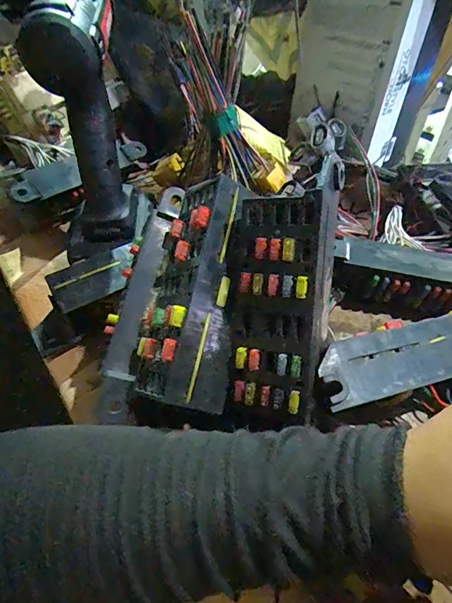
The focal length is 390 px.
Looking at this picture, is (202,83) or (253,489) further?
(202,83)

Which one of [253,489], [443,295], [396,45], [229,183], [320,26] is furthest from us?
[320,26]

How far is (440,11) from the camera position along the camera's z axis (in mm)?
392

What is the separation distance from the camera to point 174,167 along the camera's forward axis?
39.6 cm

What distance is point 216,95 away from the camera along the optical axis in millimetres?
313

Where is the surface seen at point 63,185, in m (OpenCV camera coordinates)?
(-0.158, -0.113, 0.375)

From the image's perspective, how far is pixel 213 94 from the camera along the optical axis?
0.312 metres

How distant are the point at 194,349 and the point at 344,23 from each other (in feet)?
1.341

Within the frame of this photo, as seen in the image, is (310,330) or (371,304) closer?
(310,330)

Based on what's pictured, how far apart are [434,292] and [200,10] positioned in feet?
1.147

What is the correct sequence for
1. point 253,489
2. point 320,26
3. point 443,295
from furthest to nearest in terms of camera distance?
1. point 320,26
2. point 443,295
3. point 253,489

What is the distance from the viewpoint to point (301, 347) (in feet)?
0.671

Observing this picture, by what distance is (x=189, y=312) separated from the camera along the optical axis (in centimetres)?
21.0

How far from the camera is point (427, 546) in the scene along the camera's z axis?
12.5 cm

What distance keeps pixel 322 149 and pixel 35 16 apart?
28.4 centimetres

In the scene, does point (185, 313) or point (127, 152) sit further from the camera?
point (127, 152)

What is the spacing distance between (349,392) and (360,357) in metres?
0.024

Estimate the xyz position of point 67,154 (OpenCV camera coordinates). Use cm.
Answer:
(-16.9, -15.8, 41.3)

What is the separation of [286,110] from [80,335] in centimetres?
45.1

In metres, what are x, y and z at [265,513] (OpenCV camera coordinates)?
(0.015, 0.083, 0.151)

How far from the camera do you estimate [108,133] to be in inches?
12.37

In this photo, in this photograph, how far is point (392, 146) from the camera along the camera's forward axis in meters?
0.481

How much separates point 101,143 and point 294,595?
335 mm
